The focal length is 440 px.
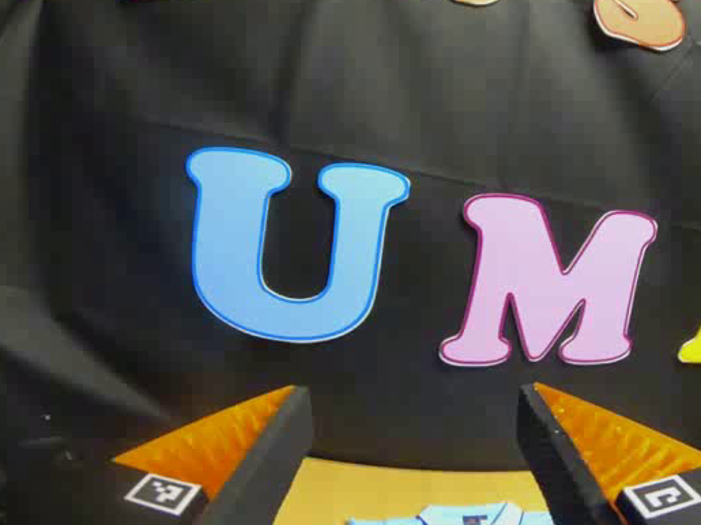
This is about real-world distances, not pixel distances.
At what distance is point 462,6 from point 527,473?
3.339 ft

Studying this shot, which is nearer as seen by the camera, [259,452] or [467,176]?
[259,452]

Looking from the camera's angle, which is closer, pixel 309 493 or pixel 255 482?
pixel 255 482

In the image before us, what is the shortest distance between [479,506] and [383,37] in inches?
35.79

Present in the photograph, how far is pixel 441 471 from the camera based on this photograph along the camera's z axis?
76.9 cm

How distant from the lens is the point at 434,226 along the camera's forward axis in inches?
24.77

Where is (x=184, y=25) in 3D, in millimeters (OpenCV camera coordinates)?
(-301, -431, 594)

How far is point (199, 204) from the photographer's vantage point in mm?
630

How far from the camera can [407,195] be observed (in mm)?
620

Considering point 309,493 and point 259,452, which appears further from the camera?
point 309,493

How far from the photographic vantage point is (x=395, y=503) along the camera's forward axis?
2.137 feet

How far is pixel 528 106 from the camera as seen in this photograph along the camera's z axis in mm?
608

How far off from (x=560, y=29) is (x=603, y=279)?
20.01 inches

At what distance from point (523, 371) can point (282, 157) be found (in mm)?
551

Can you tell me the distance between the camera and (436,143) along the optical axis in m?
0.616

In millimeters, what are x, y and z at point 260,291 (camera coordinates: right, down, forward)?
(-134, 52, 642)

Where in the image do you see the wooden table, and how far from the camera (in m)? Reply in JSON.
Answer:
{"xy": [366, 487], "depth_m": 0.705}

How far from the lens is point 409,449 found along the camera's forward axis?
0.744 metres
